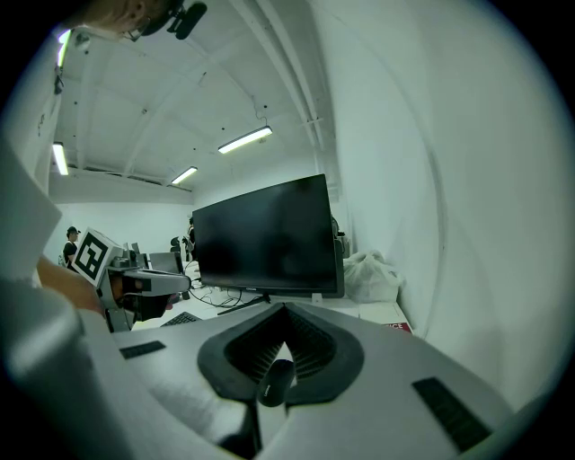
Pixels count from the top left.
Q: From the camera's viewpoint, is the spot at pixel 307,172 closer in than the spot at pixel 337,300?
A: no
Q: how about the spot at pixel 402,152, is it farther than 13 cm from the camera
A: yes
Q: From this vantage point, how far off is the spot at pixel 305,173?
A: About 295.1 cm.
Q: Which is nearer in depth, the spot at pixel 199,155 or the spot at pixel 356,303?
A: Pretty sure it's the spot at pixel 356,303.
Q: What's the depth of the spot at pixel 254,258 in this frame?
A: Its depth is about 47.1 cm.
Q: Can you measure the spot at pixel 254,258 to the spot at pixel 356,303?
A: Just about 41.7 cm.
